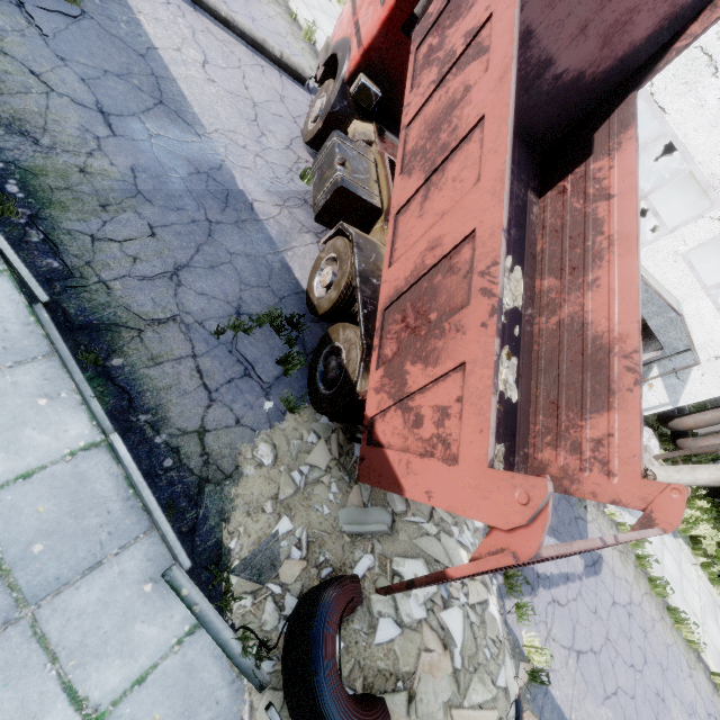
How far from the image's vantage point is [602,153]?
5379mm

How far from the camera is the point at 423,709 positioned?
3.52 metres

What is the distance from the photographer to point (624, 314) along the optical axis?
185 inches

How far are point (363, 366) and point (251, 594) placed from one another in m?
2.68

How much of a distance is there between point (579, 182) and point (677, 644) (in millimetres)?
11382

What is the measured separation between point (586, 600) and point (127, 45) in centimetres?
1330

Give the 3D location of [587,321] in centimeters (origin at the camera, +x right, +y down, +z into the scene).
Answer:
(319, -54, 504)

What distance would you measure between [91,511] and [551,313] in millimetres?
6167

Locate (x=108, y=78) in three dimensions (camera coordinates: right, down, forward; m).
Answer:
(-3.78, -4.24, 5.42)

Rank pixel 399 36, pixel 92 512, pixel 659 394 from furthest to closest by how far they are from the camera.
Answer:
pixel 659 394
pixel 399 36
pixel 92 512

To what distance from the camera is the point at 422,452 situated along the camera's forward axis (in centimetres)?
301

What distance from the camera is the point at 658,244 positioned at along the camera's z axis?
11.0 metres

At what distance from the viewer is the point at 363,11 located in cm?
634

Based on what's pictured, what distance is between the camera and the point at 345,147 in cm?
587

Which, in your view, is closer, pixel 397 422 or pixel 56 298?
pixel 397 422

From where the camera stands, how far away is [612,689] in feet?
22.2

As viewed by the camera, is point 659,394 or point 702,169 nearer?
point 702,169

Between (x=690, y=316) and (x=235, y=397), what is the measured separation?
1355 centimetres

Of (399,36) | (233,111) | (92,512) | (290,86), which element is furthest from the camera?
(290,86)

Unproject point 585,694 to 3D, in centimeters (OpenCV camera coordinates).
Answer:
(392, 582, 626)

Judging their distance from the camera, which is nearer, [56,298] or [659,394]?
[56,298]

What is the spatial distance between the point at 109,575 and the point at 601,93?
8.69 meters

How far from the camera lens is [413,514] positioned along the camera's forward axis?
16.6 ft
